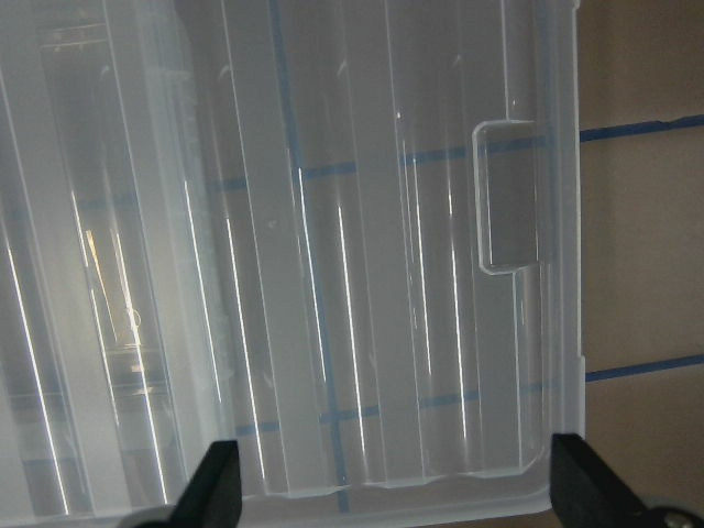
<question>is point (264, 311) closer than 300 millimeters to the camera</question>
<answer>no</answer>
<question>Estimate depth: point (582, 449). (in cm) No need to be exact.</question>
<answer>That's 13 centimeters.</answer>
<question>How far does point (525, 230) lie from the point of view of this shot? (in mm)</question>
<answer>Its depth is about 489 millimeters.</answer>
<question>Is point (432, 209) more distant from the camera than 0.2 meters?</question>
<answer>yes</answer>
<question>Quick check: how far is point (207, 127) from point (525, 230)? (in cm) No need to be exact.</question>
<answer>~31 centimeters</answer>
